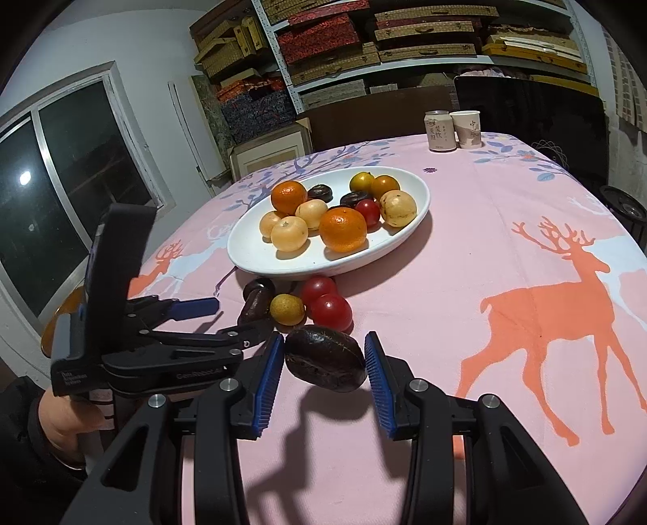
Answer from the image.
farther target (the spot at (x=437, y=415), the dark wrinkled fruit at (x=325, y=359))	dark wrinkled fruit at (x=325, y=359)
the white oval plate at (x=259, y=258) camera depth (centimetres)	29
estimated 3D distance, the white oval plate at (x=259, y=258) to the dark wrinkled fruit at (x=325, y=359) (centimetres)	21
Euclidean the spot at (x=437, y=415)–the spot at (x=352, y=93) (centimetres)	153
the yellow fruit at (x=286, y=309) range from camera (centimetres)	20
the spot at (x=352, y=93) distance from lens (centimetres)	114
